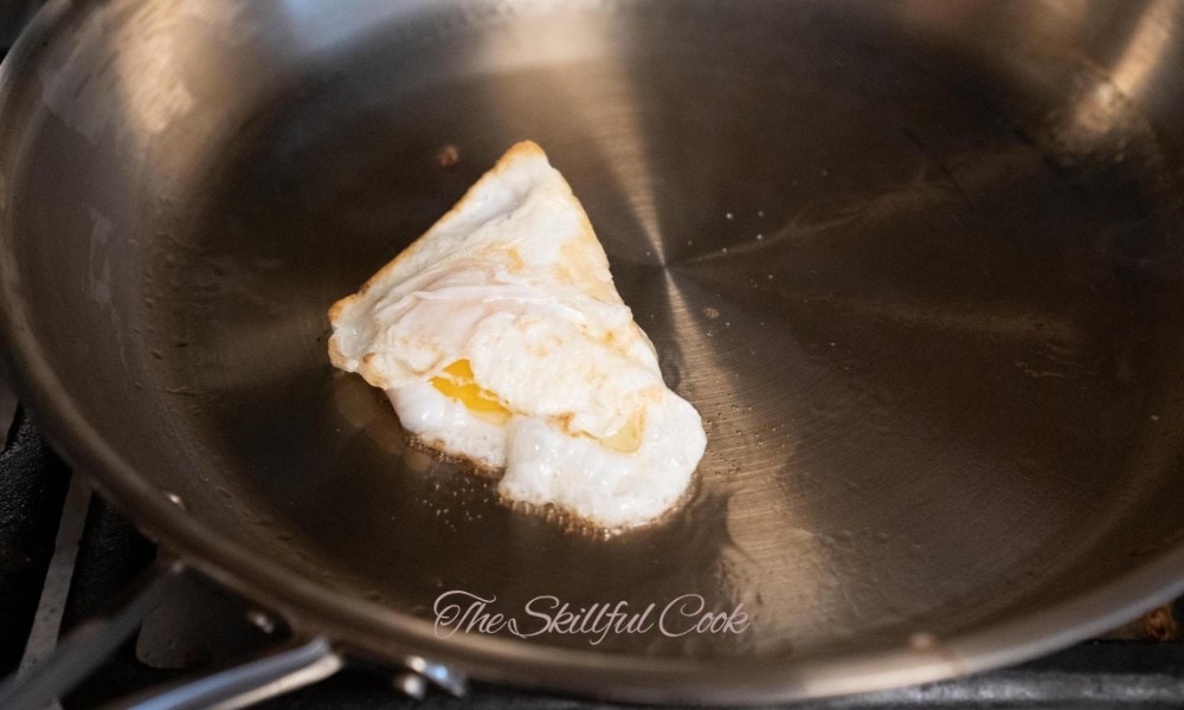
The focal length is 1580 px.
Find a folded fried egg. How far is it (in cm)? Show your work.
Location: (525, 352)
Opposite edges: (422, 238), (663, 511)
Apparent size = sqrt((663 - 422)^2 + (511 - 238)^2) = 364 px
Real size ≈ 8.6 cm
Depth = focal length * real size / apparent size = 1580 * 8.6 / 364 = 37.3 cm
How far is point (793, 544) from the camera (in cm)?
36.8
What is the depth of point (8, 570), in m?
0.36
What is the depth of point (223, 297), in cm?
41.3
